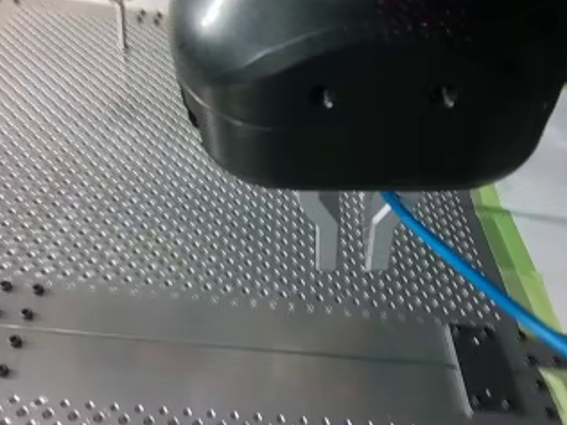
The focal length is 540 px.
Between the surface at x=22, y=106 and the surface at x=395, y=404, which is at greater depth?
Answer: The surface at x=22, y=106
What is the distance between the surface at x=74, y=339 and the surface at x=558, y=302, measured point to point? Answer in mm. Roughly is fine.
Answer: 527 millimeters
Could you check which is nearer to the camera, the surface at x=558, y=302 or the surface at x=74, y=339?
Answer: The surface at x=74, y=339
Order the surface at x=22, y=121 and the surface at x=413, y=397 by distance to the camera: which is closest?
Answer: The surface at x=413, y=397
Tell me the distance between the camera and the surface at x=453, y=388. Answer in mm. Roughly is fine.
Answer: 517 millimeters
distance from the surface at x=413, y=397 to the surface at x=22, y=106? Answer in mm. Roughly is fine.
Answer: 628 millimeters
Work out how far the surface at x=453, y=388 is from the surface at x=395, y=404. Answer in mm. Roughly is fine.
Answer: 65 millimeters
